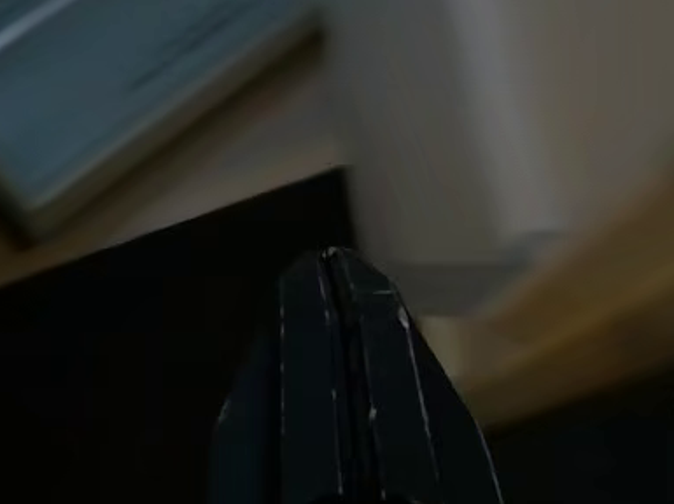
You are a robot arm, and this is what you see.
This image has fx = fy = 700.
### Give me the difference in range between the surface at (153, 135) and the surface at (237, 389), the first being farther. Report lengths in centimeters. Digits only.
60.5

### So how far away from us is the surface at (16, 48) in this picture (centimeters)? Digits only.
46.6

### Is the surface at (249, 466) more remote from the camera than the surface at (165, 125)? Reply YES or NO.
NO

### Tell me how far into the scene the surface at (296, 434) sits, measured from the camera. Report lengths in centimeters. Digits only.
7.2

